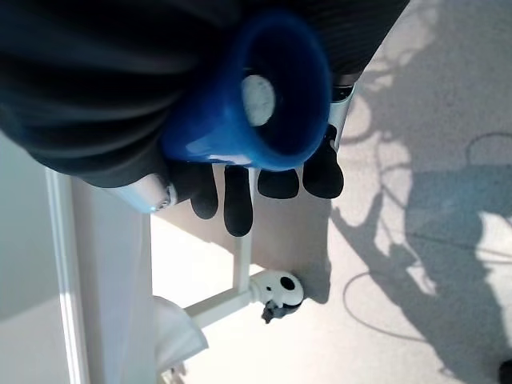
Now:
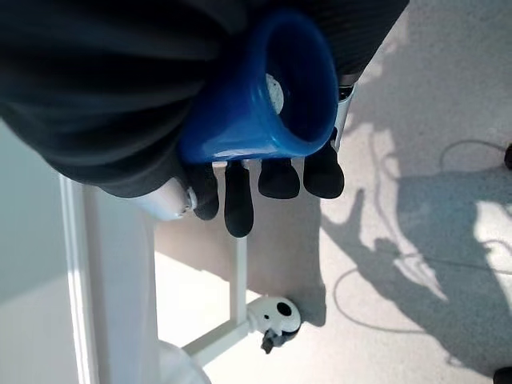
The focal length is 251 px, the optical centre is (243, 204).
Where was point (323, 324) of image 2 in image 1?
[326, 301]
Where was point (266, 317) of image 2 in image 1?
[268, 289]
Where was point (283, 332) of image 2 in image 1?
[284, 304]
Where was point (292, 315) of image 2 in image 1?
[295, 290]
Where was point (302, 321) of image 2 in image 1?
[304, 296]
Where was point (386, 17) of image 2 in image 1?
on the gripper
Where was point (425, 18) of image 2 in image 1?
out of view
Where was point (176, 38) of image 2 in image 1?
on the gripper
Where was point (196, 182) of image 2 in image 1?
on the gripper
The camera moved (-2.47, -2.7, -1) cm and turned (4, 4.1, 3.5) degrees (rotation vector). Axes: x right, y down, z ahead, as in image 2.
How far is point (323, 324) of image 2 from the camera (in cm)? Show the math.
Match in image 1: (326, 301)
Lens distortion: small
Corrected for the turn = (326, 301) rotated by (-4, -4.1, -3.5) degrees = (315, 315)
Disparity in y = 315 − 324 = -9 px, too small to triangulate
Estimated depth ≈ 63.6 cm
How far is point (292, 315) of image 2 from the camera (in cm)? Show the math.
Match in image 1: (295, 290)
Lens distortion: small
Corrected for the turn = (295, 290) rotated by (-4, -4.1, -3.5) degrees = (283, 306)
Disparity in x = 283 − 292 = -9 px, too small to triangulate
Estimated depth ≈ 65.4 cm
